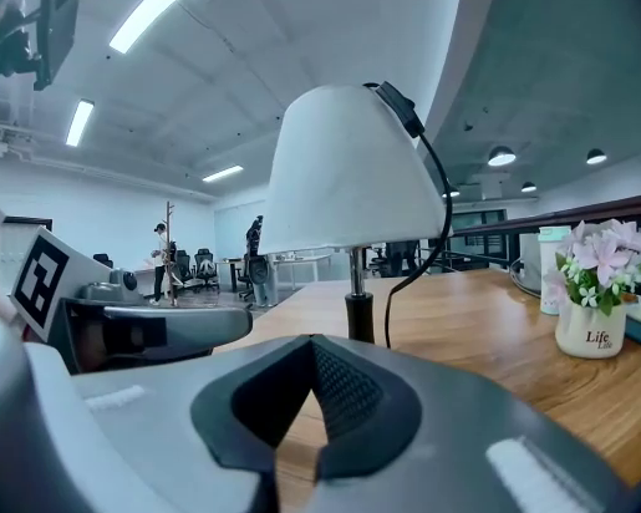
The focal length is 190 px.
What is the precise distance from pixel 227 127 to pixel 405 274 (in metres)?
4.394

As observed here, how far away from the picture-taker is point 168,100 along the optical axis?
197.4 centimetres

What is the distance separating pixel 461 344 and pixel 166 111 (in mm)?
4497

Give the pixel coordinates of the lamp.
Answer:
(349, 174)

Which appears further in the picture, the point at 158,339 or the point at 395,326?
the point at 395,326

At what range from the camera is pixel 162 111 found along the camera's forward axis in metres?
2.157

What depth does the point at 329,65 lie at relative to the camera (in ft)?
6.493

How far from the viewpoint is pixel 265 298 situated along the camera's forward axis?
3.450 metres

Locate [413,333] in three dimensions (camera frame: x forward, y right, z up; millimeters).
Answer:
(369, 198, -165)

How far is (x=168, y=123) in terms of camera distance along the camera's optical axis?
250.6 centimetres

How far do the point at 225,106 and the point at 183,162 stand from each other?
250.3cm

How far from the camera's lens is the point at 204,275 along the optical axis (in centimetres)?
406.5

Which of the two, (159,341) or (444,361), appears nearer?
(159,341)

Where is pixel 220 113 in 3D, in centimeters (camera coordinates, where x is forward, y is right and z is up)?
(267.5, -185.8, 264.2)

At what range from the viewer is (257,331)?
44.9cm

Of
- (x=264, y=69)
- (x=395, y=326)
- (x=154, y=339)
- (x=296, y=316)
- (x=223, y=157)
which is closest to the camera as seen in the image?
(x=154, y=339)

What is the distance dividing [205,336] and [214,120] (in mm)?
4282

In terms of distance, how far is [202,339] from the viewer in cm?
11.0
